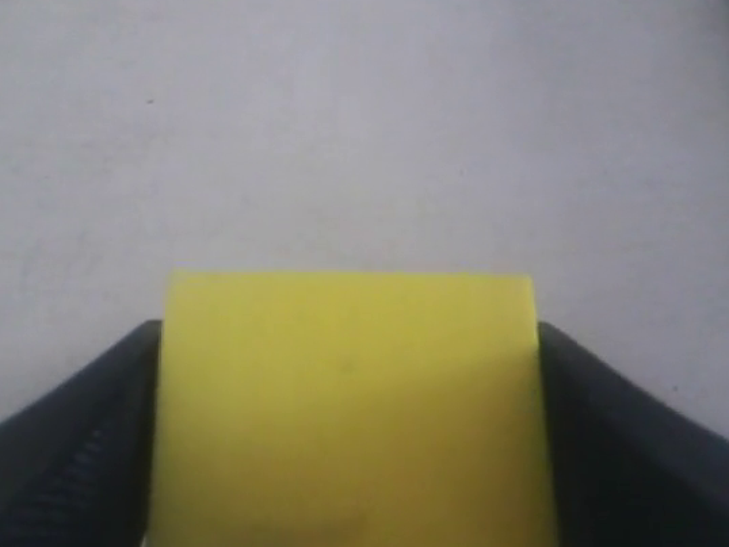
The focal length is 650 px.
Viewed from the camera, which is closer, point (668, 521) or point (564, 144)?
point (668, 521)

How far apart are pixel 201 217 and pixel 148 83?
0.047 m

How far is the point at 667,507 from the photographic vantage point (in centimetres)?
7.4

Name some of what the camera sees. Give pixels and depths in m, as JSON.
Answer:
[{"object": "yellow cube", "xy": [347, 424], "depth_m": 0.098}]

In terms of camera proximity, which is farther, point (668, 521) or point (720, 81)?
point (720, 81)

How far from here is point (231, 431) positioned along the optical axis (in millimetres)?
96

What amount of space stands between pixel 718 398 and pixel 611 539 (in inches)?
4.60

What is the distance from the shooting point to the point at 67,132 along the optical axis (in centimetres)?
18.5

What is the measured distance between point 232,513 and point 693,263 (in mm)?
156

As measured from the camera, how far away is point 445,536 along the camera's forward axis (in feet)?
0.313

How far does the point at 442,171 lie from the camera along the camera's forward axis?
7.64 inches

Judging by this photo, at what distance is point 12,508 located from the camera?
0.216ft

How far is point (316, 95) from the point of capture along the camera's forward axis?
7.76 inches

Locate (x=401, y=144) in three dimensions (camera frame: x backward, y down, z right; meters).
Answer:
(-0.195, -0.039, 0.011)

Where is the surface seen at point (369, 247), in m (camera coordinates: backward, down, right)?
(-0.185, -0.008, 0.001)

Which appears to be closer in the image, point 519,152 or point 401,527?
point 401,527

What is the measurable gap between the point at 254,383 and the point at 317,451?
1.4 cm

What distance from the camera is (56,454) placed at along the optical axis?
0.075 metres
